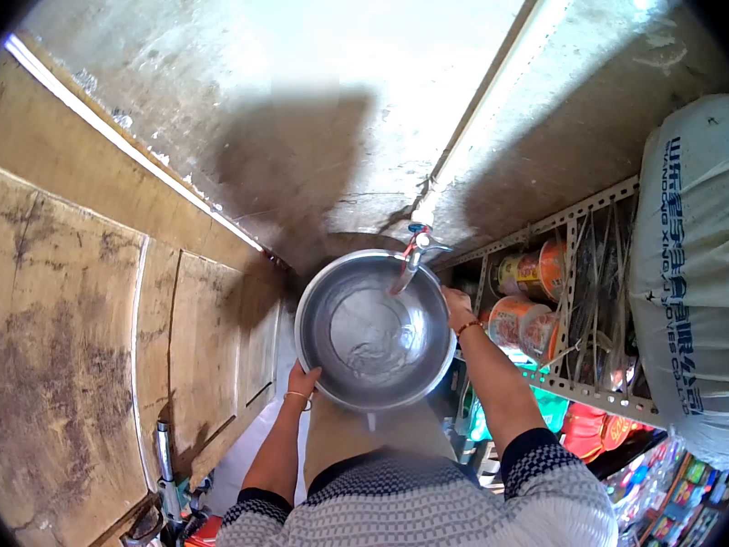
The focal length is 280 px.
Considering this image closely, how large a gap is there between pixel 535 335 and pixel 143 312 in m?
0.630

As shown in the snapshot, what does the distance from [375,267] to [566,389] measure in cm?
54.6

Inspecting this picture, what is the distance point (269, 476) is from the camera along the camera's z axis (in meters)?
0.314

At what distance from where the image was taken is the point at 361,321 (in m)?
0.725

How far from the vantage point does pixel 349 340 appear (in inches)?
27.87

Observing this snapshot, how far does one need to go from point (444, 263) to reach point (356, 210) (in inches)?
16.84

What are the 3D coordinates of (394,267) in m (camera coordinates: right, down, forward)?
(0.080, -0.017, 0.750)

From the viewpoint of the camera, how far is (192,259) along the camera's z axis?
0.460 m

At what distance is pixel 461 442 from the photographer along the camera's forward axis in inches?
28.90

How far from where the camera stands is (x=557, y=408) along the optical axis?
691 mm

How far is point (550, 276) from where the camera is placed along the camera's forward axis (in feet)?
1.502

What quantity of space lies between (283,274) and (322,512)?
0.966 m

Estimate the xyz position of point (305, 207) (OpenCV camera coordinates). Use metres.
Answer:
(-0.128, -0.145, 0.597)

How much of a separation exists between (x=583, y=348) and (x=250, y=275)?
0.797 meters

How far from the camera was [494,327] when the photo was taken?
1.798ft

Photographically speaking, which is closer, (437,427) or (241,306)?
(437,427)

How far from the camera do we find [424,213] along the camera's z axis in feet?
1.604

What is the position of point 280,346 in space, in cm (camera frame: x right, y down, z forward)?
(-41.3, 36.0, 131.2)

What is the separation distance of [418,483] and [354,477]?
0.288 ft
